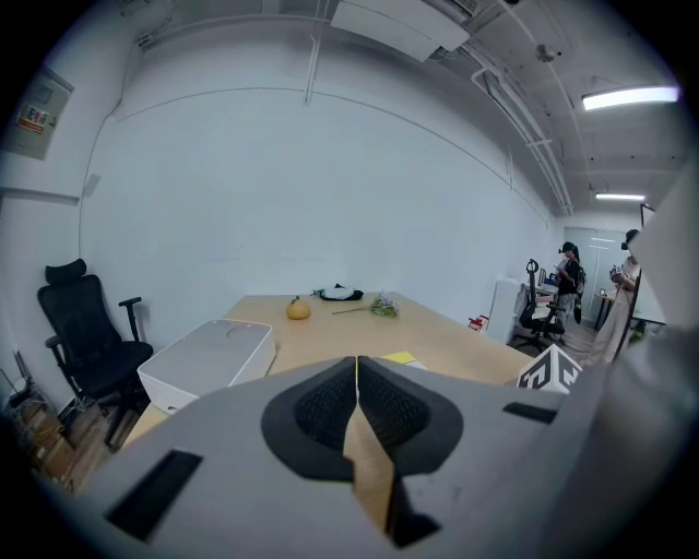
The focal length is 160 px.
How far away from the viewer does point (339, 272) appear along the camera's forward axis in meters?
1.044

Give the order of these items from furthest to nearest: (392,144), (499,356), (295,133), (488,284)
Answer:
(488,284), (392,144), (295,133), (499,356)

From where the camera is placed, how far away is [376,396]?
0.085m

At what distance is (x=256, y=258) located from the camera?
2.833 ft

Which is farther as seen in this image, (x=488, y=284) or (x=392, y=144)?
(x=488, y=284)

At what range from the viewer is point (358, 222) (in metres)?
1.028

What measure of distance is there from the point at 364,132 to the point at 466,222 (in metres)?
1.213

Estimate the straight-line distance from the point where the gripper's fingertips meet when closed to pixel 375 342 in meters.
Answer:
0.430

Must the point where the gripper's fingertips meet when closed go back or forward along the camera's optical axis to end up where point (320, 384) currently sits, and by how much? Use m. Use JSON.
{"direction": "back", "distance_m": 0.038}

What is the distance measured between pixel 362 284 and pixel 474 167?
1.748m

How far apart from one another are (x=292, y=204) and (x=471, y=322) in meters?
1.679

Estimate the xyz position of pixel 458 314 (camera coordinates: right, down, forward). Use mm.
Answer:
(1105, 390, 1544)

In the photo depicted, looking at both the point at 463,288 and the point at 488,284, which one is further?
the point at 488,284

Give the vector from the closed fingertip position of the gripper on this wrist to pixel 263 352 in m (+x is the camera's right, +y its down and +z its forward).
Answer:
(-0.205, 0.110, 0.209)

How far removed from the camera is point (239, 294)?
0.862 meters

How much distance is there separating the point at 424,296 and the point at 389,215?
72.3 cm

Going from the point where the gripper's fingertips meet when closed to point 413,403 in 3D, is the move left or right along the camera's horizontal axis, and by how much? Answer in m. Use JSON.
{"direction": "right", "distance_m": 0.019}

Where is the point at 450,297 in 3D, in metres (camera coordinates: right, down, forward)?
(0.936, 0.187, 1.446)

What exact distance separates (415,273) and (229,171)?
1433 mm

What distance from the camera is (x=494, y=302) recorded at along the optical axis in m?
1.772

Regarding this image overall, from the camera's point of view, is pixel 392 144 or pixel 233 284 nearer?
pixel 233 284

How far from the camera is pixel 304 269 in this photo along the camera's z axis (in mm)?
969

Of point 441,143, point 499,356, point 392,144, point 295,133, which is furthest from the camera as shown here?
point 441,143

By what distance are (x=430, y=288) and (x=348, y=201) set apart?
0.966 meters

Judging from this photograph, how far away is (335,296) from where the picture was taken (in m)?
0.907

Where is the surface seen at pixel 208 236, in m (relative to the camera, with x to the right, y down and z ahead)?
(-0.828, -0.239, 0.745)

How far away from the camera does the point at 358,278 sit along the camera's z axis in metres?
1.096
